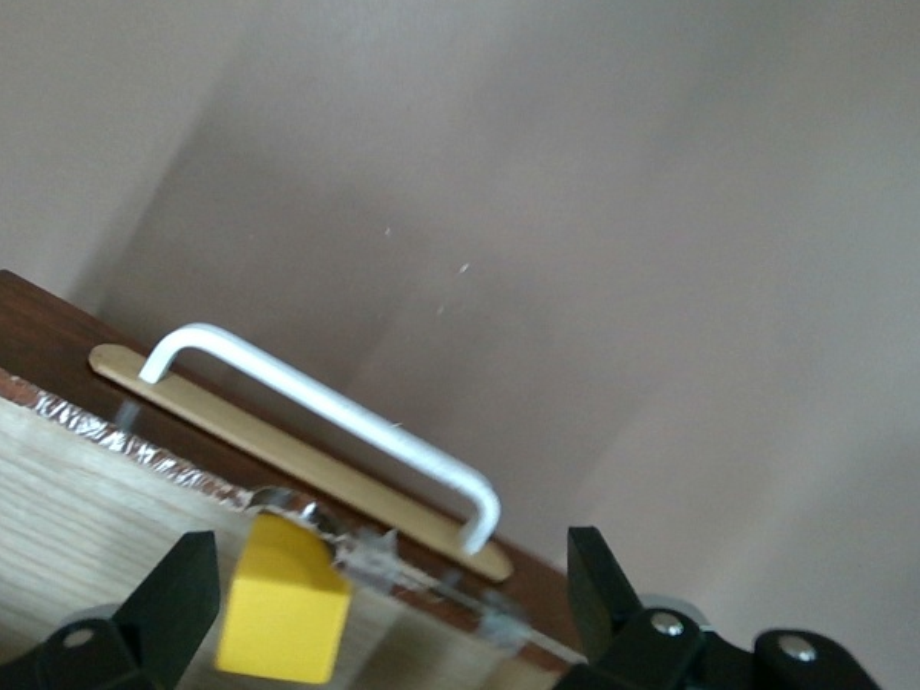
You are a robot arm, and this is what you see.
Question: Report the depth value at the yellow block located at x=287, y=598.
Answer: 24.1 cm.

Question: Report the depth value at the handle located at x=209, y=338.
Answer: 23.8 cm.

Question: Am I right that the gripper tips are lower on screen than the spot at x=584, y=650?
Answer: No.

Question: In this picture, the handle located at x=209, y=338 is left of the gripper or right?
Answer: Left.

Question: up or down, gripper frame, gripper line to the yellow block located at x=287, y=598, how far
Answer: Down by 6.1 cm.

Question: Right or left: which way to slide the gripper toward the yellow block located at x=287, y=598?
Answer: Left.

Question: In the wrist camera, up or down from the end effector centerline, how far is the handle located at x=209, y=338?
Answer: Up by 4.5 cm.

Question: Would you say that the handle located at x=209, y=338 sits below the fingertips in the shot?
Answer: No.

